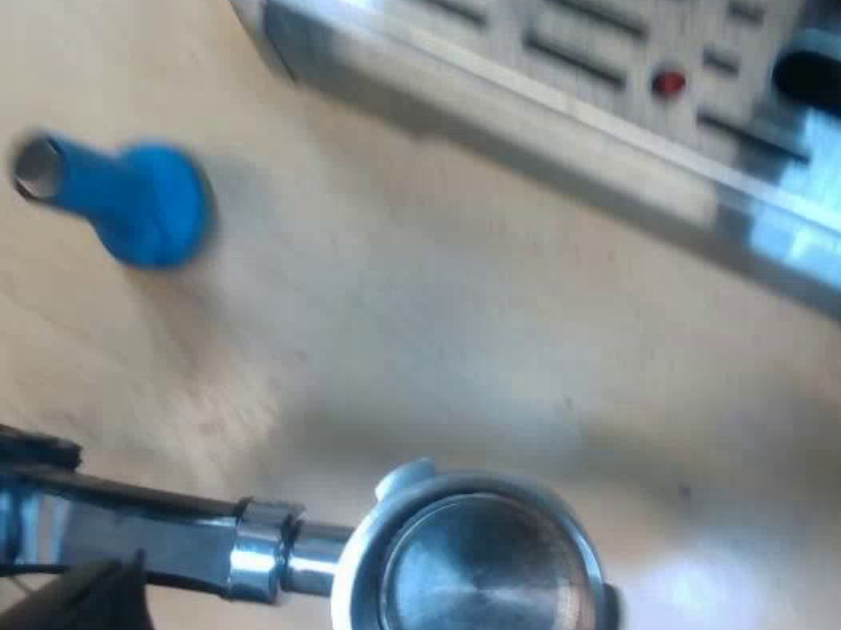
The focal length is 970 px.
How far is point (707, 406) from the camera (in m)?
0.339
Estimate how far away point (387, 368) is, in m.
0.370
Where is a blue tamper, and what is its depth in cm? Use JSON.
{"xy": [136, 197], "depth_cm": 36.9}
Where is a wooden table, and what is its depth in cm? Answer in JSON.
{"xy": [480, 325], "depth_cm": 36.1}
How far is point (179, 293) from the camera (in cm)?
39.4
